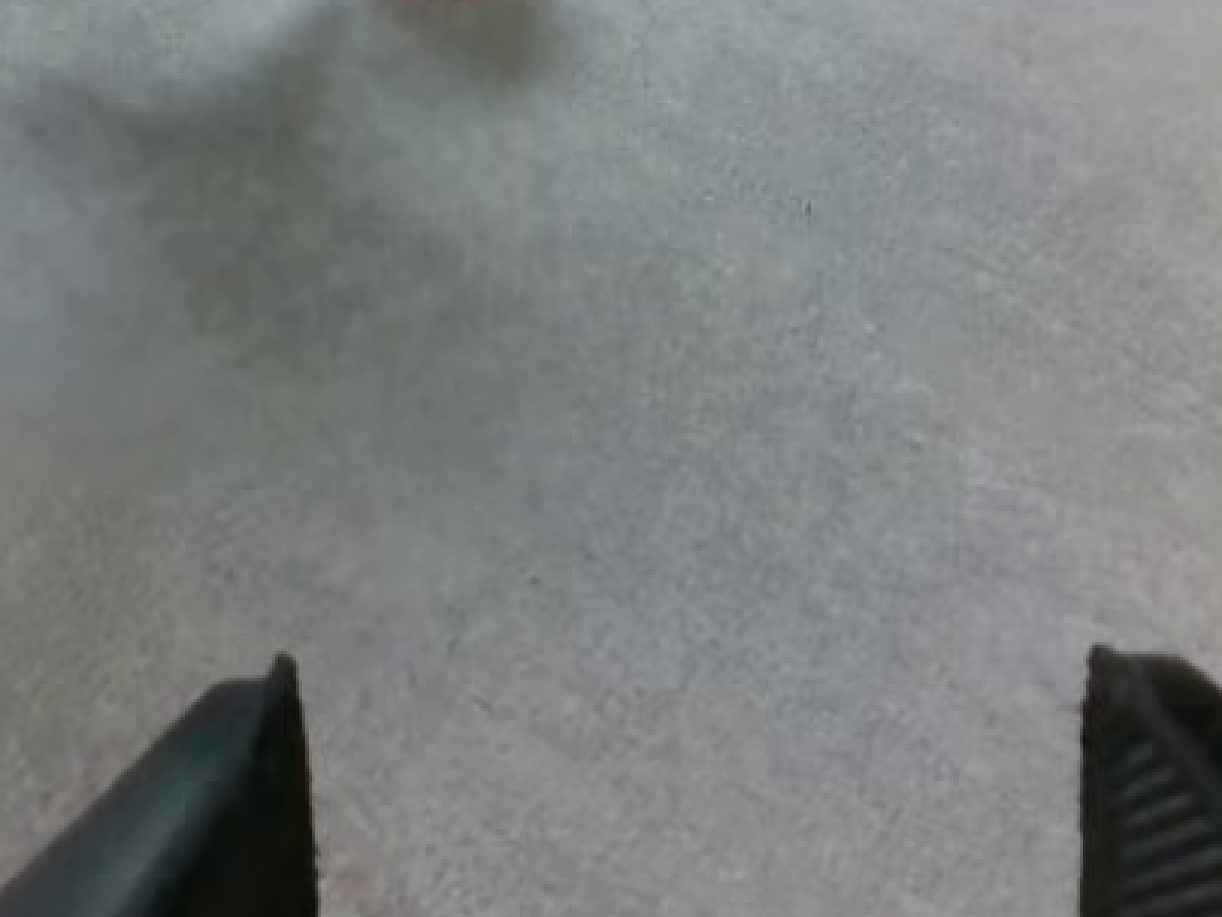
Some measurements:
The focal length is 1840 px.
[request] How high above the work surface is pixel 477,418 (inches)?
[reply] It's 0.0 inches up.
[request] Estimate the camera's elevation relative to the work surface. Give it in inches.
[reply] It's 15.8 inches up.
